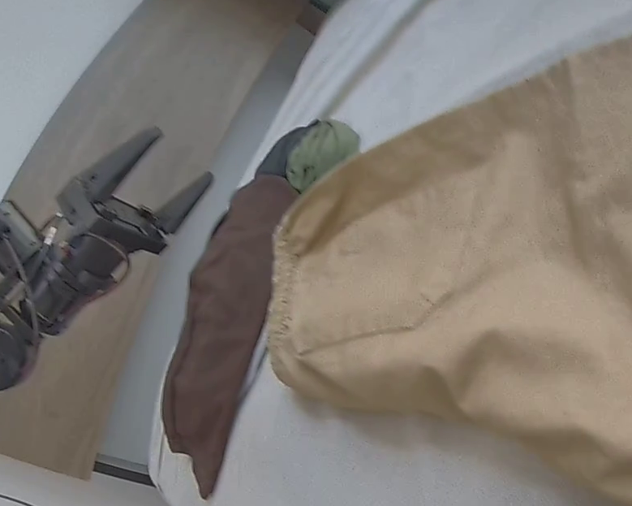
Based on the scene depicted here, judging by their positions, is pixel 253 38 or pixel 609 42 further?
pixel 253 38

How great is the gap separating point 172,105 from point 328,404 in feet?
3.264

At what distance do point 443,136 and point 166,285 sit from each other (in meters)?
0.845

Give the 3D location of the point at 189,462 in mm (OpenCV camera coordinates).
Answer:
(-196, 289, 565)

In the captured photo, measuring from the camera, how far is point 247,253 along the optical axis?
554 mm

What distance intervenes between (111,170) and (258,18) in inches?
43.88

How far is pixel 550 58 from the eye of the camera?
10.76 inches

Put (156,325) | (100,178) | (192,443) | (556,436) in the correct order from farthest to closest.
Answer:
(156,325) > (192,443) > (100,178) > (556,436)

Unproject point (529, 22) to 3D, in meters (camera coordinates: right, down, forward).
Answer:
(0.172, -0.211, 0.326)

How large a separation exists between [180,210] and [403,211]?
22.6 cm

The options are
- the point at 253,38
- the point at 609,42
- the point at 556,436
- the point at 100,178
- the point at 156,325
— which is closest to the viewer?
the point at 556,436

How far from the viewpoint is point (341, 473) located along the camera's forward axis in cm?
26.3

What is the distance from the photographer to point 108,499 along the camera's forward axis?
2.849 feet

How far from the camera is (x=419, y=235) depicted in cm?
27.9

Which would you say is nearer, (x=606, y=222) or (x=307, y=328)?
(x=606, y=222)

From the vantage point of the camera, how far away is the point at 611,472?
99mm

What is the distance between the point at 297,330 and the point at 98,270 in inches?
7.82

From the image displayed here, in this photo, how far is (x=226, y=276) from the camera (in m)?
0.556

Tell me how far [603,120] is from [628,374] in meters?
0.145

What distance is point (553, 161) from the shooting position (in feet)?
0.701

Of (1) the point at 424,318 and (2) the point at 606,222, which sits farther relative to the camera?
(1) the point at 424,318

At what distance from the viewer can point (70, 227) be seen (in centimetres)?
36.6

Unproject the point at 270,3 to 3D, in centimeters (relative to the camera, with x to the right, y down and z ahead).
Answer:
(-16.9, -78.2, 130.0)
